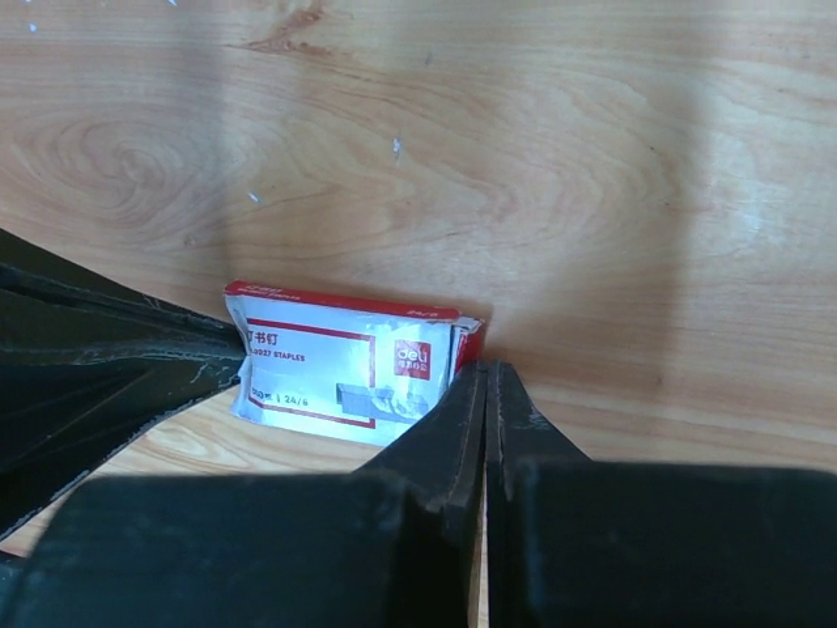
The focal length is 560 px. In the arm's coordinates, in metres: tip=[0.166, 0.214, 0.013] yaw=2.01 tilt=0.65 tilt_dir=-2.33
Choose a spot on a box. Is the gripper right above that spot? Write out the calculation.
Box: pixel (355, 360)
Where the gripper would land: (470, 371)
Offset right in the picture: about -0.027 m
Offset up in the picture: about 0.005 m
Picture right, in the arm's axes = (cos(yaw), sin(yaw)) = (cos(2.01), sin(2.01)) = (-0.425, 0.905)
Picture up, in the arm's axes = (-sin(yaw), cos(yaw)) = (-0.905, -0.425)
Move = offset right * picture right + offset up * picture up = -0.027 * (-0.425, 0.905) + 0.005 * (-0.905, -0.425) = (0.007, -0.027) m
New position = tip + move = (0.166, 0.214) + (0.007, -0.027) = (0.173, 0.187) m
Length of the move = sqrt(0.007^2 + (-0.027)^2) = 0.028 m
Lined up (within 0.02 m)? 0.028 >= 0.02, so no
